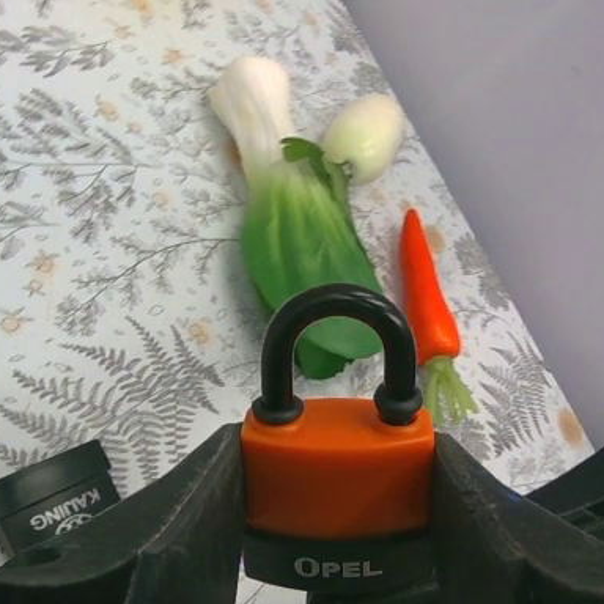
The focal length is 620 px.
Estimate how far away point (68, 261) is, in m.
0.349
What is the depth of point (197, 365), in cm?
37.9
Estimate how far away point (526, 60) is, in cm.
59.4
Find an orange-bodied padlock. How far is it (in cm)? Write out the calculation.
Location: (337, 467)
Opposite edges: (243, 438), (433, 438)
Span in pixels = 433 - 243 = 190 px
Physical span ~ 4.0 cm
Distance = focal length * physical span / span in pixels = 620 * 4.0 / 190 = 13.1 cm
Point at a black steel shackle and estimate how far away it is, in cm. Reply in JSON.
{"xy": [331, 301], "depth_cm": 12.3}
